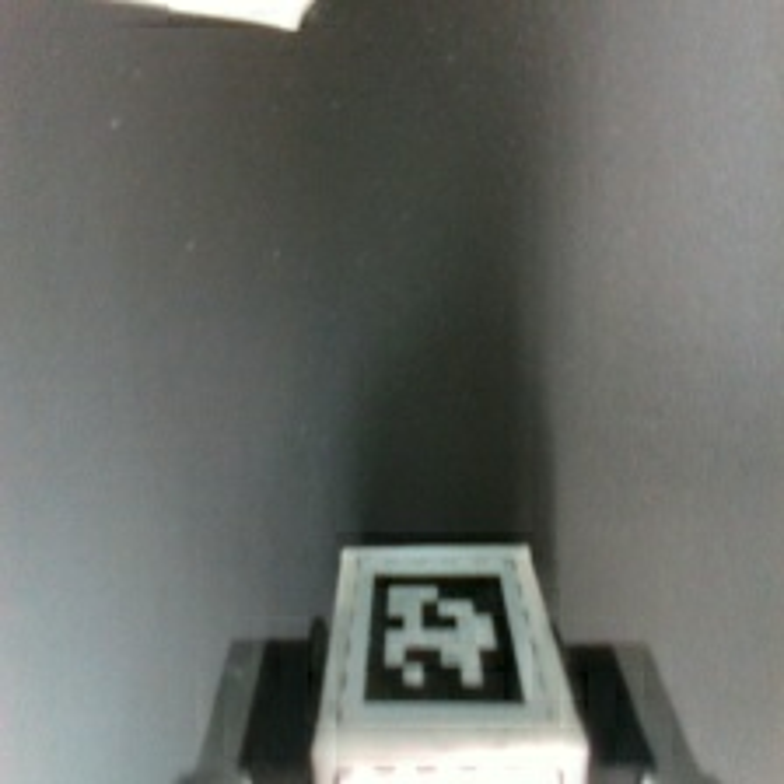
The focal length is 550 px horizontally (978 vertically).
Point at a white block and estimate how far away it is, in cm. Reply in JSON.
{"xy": [446, 666], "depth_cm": 6.6}
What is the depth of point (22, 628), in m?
0.09
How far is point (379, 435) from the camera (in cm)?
8.8
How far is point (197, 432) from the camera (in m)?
0.09
